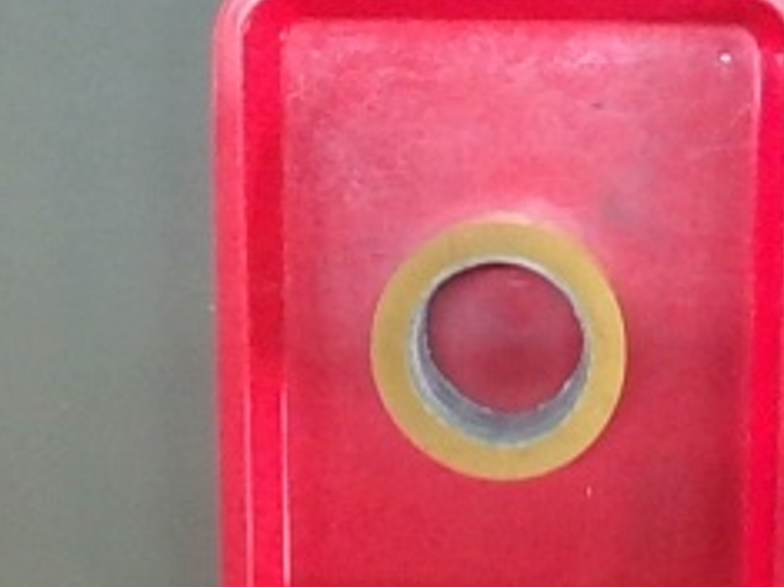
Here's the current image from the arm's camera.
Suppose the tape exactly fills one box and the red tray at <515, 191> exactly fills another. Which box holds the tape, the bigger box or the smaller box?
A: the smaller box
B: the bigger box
A: the smaller box
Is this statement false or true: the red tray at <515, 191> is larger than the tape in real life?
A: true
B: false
A: true
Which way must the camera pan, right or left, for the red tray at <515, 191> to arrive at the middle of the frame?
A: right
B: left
A: right
